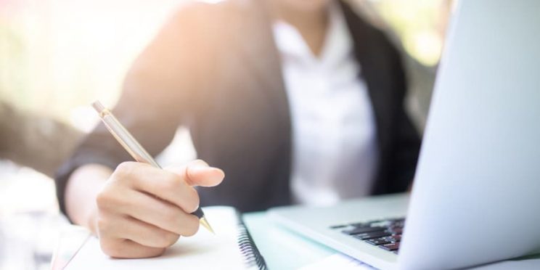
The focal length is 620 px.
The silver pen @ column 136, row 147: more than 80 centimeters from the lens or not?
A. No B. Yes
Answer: A. No
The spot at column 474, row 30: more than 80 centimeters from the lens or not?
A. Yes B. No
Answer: B. No
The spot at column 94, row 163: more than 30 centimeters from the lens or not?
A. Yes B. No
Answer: A. Yes
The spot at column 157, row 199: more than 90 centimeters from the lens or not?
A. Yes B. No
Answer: B. No
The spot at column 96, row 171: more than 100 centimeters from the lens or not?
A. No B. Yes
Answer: A. No
